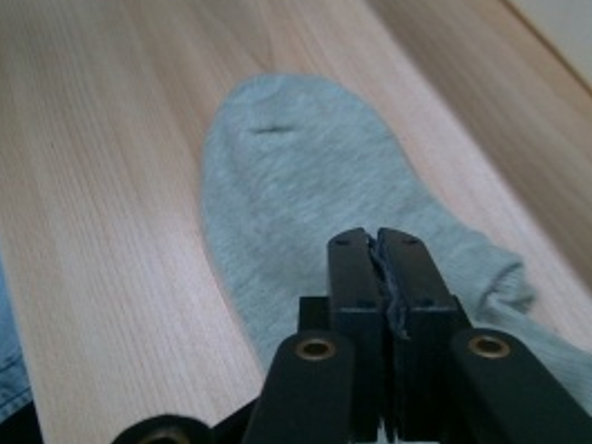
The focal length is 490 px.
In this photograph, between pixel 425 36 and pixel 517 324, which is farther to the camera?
pixel 425 36

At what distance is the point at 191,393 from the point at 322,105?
0.10m

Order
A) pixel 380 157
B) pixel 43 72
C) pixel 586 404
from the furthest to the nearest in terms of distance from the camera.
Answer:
pixel 43 72 → pixel 380 157 → pixel 586 404

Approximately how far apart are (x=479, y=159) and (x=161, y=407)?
13.3 cm

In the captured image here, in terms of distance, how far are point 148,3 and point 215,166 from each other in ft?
0.35

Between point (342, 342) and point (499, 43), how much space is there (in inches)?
6.26

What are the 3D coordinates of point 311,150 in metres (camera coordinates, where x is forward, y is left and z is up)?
(0.152, -0.005, 0.022)

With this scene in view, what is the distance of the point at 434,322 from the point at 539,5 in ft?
0.48

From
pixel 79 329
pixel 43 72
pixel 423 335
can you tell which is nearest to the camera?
pixel 423 335

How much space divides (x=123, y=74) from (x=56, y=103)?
0.03 m

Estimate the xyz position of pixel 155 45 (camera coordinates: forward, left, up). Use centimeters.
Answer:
(21.4, 6.0, 7.5)

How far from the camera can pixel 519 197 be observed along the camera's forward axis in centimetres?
15.5

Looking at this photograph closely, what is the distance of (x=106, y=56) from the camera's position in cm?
21.7

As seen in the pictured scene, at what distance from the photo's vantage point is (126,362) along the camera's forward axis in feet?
0.54

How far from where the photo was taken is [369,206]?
146 millimetres

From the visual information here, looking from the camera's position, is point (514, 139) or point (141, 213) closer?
point (514, 139)

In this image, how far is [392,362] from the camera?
0.07 meters

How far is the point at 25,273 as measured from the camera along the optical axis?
187 millimetres

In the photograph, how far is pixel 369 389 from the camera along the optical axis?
66 mm

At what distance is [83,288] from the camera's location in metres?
0.18

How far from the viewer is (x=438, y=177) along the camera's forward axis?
164 mm

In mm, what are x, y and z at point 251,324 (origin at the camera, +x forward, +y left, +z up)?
(156, 14, -33)

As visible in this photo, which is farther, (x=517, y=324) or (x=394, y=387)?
(x=517, y=324)
